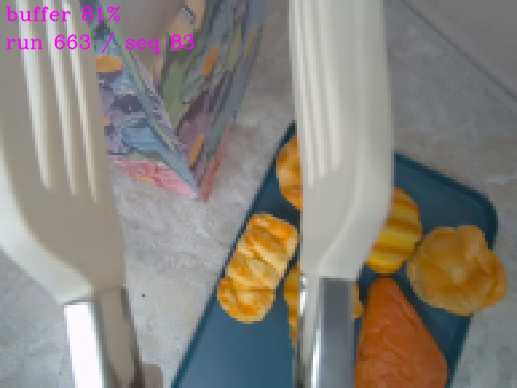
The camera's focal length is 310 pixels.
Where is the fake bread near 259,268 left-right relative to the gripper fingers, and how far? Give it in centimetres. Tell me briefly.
My estimate is 4.9 centimeters to the right.

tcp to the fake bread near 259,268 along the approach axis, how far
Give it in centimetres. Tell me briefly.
19.8 centimeters along the approach axis.

